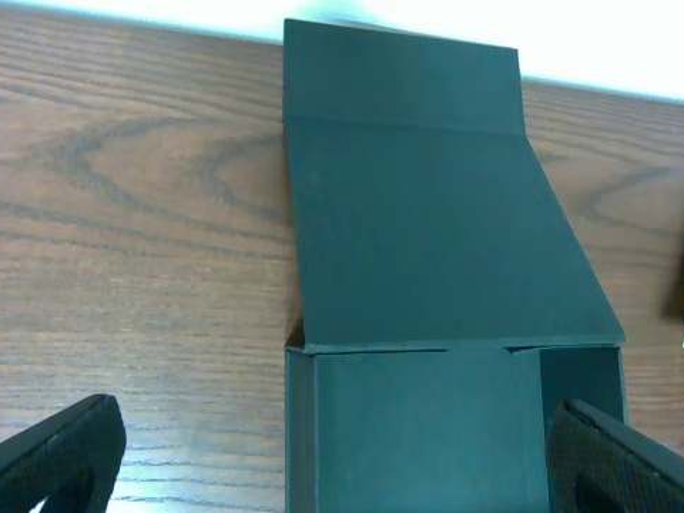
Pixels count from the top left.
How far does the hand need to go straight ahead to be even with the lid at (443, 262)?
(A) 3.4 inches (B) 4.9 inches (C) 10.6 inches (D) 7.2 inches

D

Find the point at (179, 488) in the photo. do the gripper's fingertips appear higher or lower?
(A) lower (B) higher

B

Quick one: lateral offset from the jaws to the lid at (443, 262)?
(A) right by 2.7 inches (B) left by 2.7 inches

A

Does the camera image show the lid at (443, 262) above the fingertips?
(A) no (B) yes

B

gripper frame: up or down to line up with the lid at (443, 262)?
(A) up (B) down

B

